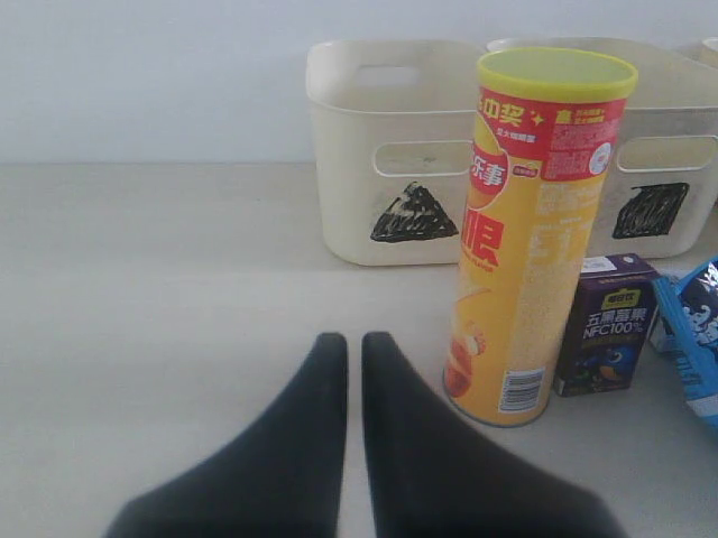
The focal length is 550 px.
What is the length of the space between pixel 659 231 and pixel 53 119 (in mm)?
649

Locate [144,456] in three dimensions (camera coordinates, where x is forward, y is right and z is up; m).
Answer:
(0.318, -0.122, -0.121)

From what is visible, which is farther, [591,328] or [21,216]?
[21,216]

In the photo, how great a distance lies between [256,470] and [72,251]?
0.510 meters

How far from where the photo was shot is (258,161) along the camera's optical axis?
27.05 inches

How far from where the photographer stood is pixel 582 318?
12.58 inches

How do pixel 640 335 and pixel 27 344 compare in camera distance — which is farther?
pixel 27 344

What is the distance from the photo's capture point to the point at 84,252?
50.7 centimetres

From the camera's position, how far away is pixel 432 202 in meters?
0.444

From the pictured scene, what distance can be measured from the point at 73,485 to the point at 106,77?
0.473 metres

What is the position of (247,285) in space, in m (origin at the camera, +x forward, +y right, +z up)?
(0.463, -0.092, -0.034)

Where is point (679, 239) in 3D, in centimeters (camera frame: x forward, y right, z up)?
(47.7, 27.5, 0.4)

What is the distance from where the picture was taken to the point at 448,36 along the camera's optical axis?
24.14 inches

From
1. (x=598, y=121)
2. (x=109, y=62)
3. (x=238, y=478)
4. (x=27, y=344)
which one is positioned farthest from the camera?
(x=109, y=62)

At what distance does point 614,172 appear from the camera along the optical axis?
429mm

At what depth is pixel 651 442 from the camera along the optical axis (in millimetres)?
328

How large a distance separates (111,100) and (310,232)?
300 mm

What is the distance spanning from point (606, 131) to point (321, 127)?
238mm

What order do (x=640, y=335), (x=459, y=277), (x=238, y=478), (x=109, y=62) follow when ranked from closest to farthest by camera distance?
(x=238, y=478) → (x=459, y=277) → (x=640, y=335) → (x=109, y=62)

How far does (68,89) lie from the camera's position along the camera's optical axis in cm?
63.3

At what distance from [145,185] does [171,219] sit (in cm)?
9.5

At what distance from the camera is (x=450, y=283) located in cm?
46.6
